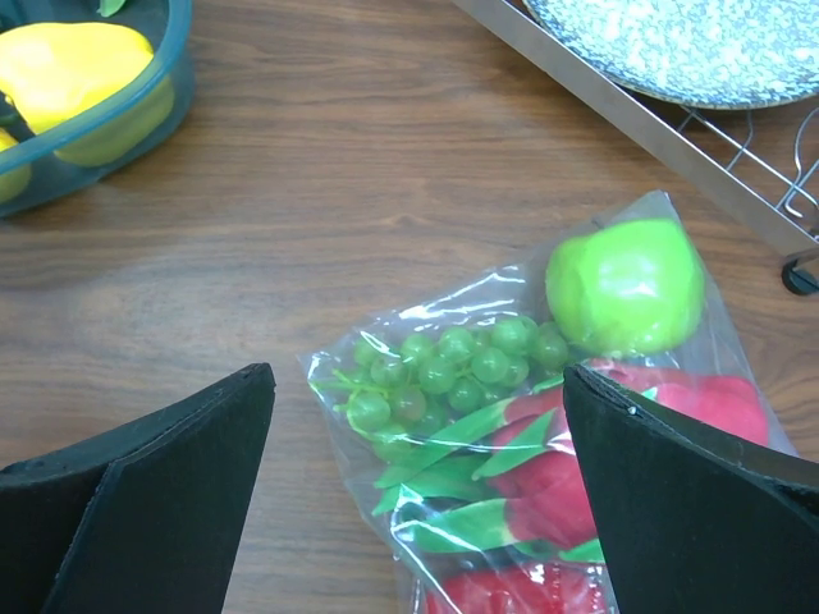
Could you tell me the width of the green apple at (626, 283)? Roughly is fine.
around 8 centimetres
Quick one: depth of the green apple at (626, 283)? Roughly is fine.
around 24 centimetres
